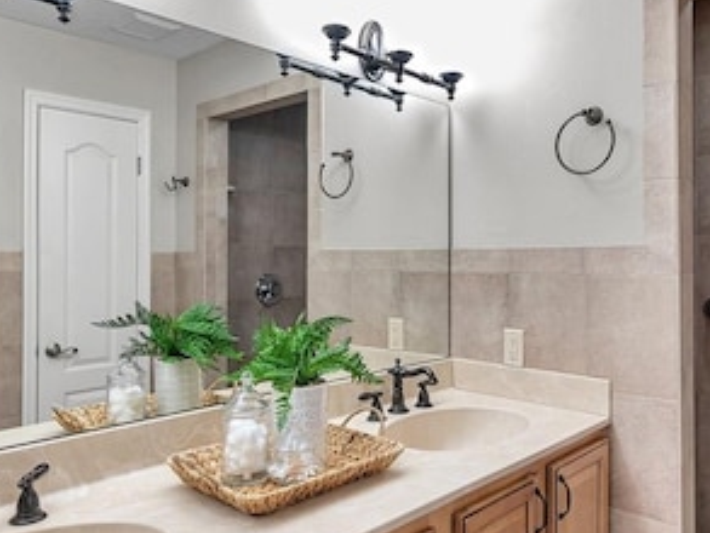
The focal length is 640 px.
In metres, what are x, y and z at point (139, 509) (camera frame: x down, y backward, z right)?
(0.45, -1.24, -0.40)

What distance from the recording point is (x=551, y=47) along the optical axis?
197cm

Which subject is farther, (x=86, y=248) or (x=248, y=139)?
(x=248, y=139)

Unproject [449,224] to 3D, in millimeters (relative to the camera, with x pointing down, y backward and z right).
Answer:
(-154, -2258, 342)

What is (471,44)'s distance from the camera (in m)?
2.18

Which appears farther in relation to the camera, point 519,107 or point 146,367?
point 519,107

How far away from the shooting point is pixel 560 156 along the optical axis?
195cm

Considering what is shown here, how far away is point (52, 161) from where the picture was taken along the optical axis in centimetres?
144

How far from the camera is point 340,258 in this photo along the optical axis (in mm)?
2068

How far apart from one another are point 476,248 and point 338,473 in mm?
1089

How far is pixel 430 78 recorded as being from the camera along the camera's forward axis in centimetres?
215

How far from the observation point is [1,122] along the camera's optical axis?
4.46ft

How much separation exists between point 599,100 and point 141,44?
127cm

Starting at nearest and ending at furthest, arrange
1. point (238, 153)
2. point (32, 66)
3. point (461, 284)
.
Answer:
point (32, 66), point (238, 153), point (461, 284)

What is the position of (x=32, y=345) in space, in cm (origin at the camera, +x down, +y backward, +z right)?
(16, -140, -67)

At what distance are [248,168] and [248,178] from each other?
0.09 ft

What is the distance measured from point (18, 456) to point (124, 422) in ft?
0.76

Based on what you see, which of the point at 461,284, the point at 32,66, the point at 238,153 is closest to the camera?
the point at 32,66

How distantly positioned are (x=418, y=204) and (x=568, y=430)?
0.90 meters

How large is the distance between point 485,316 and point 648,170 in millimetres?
705

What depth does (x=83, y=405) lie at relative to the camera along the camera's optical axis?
4.69 ft

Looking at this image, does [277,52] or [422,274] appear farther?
[422,274]

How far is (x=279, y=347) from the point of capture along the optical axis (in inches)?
55.4
